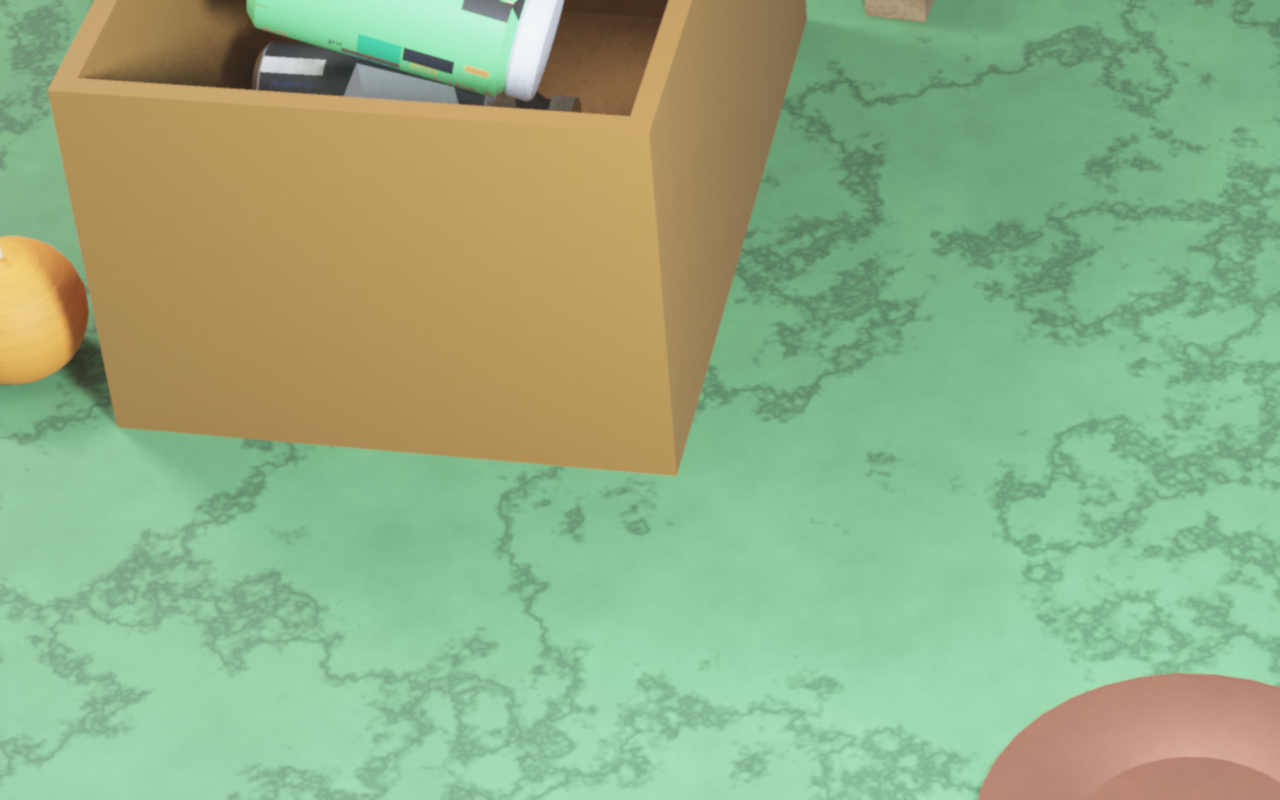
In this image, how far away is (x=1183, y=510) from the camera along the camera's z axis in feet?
6.33

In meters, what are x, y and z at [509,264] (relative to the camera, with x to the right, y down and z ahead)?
(-0.064, -0.067, 1.902)

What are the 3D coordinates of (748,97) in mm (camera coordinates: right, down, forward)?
(59, -164, 2091)

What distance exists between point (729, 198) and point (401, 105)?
26.0cm

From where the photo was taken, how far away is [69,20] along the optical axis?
2.31 m

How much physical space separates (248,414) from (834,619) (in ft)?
1.10

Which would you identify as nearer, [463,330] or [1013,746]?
[1013,746]

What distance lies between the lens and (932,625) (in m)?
1.88

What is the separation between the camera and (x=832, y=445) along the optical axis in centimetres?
198.4

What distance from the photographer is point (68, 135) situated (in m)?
1.90

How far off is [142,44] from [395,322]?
0.656 ft

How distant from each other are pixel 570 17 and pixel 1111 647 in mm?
603

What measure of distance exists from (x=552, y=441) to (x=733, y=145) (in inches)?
7.90

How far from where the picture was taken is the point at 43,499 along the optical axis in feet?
6.54

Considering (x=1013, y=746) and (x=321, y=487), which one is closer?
(x=1013, y=746)

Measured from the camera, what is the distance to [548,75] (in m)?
2.24

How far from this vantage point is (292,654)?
6.217 ft

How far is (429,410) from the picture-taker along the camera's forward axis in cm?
197.8

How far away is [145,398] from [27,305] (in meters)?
0.08

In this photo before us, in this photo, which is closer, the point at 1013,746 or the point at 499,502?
the point at 1013,746

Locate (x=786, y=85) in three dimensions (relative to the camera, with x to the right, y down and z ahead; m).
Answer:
(0.084, -0.180, 2.213)
